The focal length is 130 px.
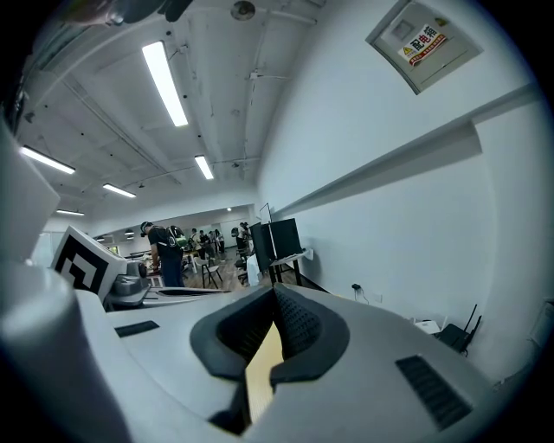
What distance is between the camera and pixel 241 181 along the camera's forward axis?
14.827ft

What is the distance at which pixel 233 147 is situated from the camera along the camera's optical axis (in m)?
3.00

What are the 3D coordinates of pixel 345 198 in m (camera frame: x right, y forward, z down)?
(0.676, 1.157, -0.182)

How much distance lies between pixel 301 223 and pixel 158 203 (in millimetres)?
4762

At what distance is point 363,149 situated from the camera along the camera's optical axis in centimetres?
71.7

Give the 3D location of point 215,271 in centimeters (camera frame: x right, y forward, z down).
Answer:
(-153.9, 306.5, 139.5)

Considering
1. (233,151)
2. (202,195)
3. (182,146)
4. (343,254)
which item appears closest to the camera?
(343,254)

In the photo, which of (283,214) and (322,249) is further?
(283,214)

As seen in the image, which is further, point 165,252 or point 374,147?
point 165,252

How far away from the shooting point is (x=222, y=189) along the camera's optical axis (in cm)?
431.1

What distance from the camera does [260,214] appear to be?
3.87m

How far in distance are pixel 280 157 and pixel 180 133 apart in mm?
2214

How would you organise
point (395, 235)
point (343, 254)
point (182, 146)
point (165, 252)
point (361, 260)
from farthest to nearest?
point (182, 146), point (165, 252), point (343, 254), point (361, 260), point (395, 235)

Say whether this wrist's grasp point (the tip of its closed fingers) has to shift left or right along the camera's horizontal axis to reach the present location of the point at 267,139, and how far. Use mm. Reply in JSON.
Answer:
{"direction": "left", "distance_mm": 178}

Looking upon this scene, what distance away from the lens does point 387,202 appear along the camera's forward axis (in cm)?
76.3

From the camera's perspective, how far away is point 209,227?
4.49 metres

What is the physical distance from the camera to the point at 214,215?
4577 millimetres

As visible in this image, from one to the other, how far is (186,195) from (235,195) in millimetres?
1705

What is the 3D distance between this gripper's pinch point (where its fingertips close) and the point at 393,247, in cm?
108.4

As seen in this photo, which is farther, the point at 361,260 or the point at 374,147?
the point at 361,260

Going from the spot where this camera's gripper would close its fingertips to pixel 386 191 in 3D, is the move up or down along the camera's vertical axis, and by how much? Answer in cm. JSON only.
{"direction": "up", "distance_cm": 23.7}

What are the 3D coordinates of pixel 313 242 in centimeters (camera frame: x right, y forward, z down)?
(56.5, 186.0, 37.3)

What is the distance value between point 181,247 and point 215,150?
247.6cm

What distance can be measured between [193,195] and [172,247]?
2.90m

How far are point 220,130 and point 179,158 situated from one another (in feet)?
5.11

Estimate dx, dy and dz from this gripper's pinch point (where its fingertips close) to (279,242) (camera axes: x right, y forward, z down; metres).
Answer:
(0.053, 1.502, 0.263)

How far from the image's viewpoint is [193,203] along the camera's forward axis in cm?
399.0
